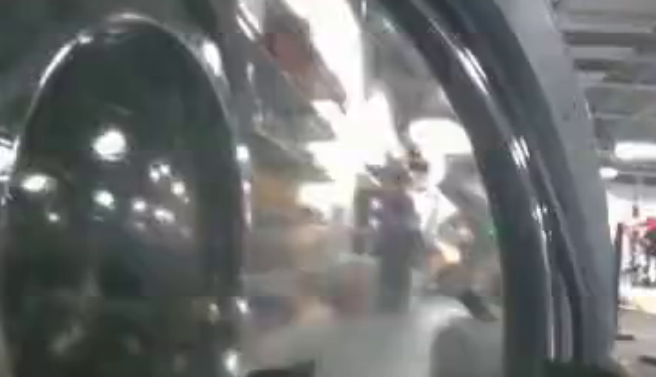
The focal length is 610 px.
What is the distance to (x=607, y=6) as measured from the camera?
5.854 meters

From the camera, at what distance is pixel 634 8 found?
18.905 feet

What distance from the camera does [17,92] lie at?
1.362 feet

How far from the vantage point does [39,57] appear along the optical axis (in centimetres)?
43.1
